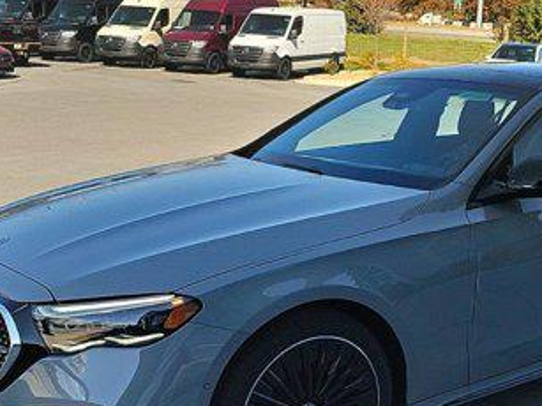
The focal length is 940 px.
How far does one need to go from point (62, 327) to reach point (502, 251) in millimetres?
1709

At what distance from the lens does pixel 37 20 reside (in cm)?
3367

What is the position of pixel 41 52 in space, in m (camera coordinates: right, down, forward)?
(-7.57, -5.00, 32.84)

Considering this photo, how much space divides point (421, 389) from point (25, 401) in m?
1.43

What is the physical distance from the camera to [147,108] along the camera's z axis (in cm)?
1904

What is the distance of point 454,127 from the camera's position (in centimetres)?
412

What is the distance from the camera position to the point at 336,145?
4466mm

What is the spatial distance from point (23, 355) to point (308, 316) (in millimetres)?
921

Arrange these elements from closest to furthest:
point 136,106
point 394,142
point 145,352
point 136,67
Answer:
point 145,352 < point 394,142 < point 136,106 < point 136,67

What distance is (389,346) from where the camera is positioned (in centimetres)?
347

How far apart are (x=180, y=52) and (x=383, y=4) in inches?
920

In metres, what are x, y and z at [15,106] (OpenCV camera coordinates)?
(-4.77, -1.79, 18.54)

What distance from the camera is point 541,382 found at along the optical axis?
461 centimetres

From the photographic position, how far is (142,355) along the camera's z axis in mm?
2960

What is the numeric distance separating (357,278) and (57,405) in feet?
3.50

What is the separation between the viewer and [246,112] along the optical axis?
755 inches

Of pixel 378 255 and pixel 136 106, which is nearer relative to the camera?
pixel 378 255

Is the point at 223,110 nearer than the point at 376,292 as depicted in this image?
No

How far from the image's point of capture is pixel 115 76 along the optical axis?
90.7ft

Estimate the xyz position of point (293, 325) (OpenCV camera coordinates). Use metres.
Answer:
(0.08, 0.41, 3.18)

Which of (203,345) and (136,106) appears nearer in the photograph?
(203,345)

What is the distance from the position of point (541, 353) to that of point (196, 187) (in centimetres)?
162

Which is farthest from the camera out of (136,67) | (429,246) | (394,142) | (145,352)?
(136,67)
